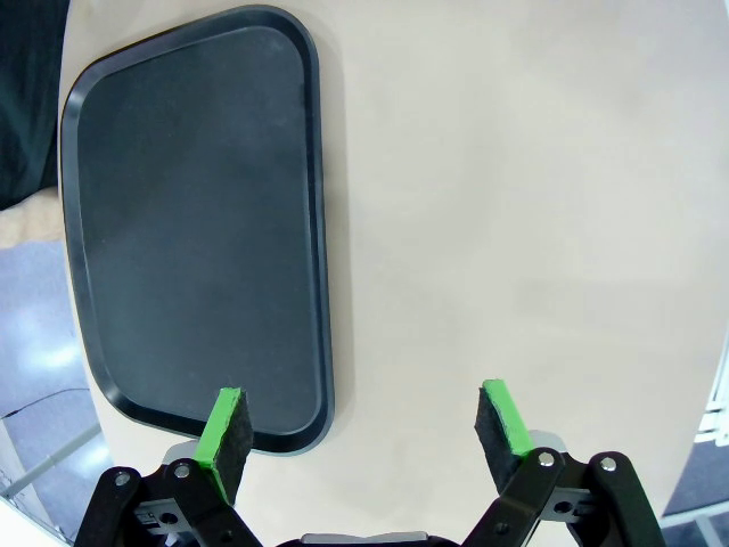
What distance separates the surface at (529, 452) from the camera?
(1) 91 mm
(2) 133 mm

1

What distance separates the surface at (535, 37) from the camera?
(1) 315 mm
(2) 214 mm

2

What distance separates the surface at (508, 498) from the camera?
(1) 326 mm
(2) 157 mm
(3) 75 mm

3

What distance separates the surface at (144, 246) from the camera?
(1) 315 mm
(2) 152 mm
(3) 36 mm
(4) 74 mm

1

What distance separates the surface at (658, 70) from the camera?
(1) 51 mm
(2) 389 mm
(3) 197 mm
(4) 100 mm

3

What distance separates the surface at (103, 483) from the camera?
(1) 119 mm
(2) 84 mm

2

